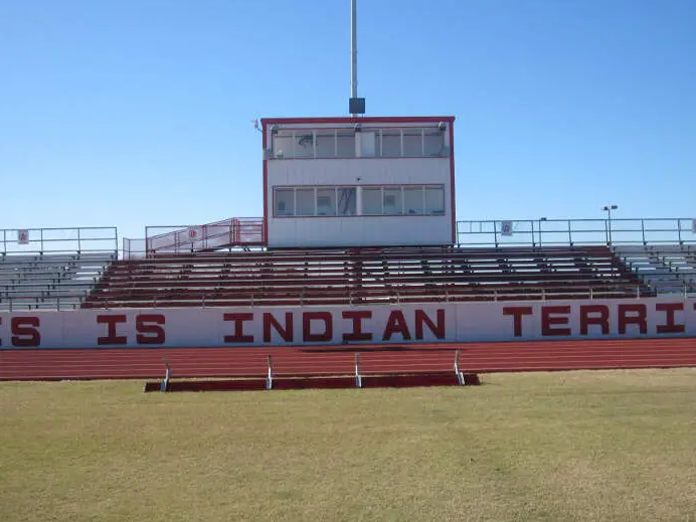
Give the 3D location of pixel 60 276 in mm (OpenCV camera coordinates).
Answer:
(-10342, 544, 27840)

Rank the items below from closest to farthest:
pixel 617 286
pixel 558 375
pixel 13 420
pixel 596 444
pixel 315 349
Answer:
pixel 596 444, pixel 13 420, pixel 558 375, pixel 315 349, pixel 617 286

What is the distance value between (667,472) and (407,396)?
18.9 feet

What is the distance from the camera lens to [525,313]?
22.5m

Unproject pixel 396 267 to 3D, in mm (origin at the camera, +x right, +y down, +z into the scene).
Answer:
(1718, 213, 27168)

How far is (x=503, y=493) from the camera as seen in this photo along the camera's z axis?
684 cm

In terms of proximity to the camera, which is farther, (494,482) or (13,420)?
(13,420)

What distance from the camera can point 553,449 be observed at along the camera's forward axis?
28.2 feet

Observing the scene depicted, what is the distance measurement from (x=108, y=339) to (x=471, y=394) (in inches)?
506

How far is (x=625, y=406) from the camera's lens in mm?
11420

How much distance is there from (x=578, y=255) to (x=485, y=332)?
8212mm

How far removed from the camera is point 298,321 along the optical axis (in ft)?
73.0

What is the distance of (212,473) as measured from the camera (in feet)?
25.5

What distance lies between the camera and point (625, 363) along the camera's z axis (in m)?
17.6

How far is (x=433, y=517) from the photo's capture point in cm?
623

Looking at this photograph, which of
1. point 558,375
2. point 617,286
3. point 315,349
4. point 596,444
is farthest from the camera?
point 617,286

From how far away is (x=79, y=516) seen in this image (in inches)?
251

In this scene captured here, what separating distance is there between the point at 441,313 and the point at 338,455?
14.3m

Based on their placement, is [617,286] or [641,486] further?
[617,286]

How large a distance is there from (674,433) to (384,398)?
472 cm

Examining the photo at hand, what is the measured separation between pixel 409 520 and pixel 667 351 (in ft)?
50.5

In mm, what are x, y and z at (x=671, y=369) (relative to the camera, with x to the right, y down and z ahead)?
(6937, 2330, 16546)

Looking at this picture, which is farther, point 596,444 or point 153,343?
point 153,343
